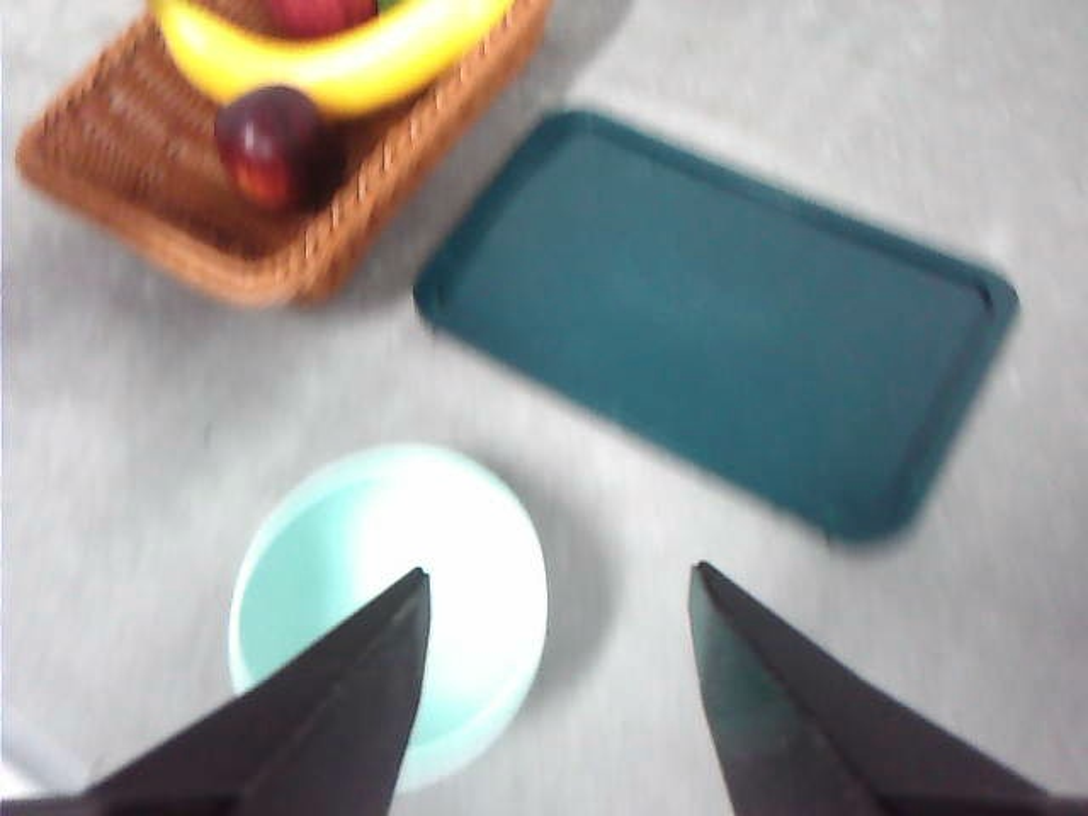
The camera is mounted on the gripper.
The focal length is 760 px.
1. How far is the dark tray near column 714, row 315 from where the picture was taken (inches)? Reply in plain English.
It's roughly 15.0 inches from the lens.
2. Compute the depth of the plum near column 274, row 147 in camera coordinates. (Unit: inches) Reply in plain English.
That's 14.7 inches.
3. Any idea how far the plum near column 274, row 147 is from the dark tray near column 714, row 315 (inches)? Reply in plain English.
Roughly 9.1 inches in a straight line.
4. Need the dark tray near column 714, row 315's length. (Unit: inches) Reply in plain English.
Around 10.5 inches, longest side.
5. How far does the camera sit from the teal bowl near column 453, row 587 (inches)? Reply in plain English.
It's about 13.5 inches away.
